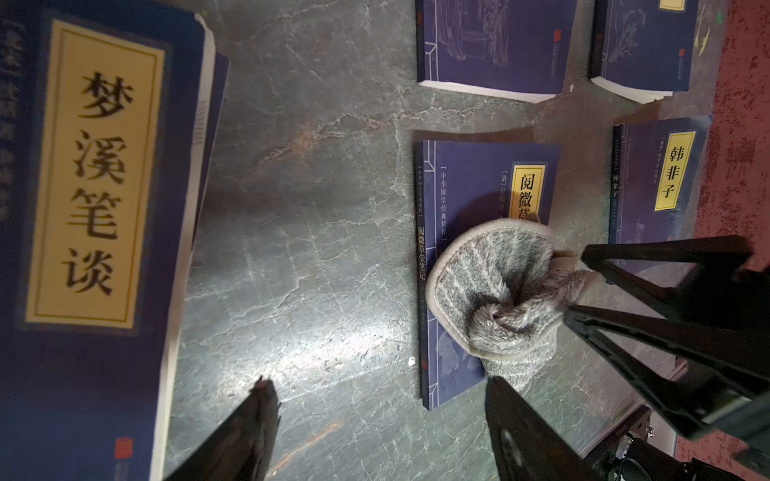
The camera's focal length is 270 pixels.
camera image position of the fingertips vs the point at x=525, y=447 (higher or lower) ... higher
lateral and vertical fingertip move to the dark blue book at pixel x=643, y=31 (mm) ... right: 277, up: 143
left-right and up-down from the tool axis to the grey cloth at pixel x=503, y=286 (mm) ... right: 93, down: 36
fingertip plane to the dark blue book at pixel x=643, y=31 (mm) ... 285
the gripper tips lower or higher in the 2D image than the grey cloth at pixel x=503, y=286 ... lower
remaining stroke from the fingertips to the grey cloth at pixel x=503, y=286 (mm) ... 107
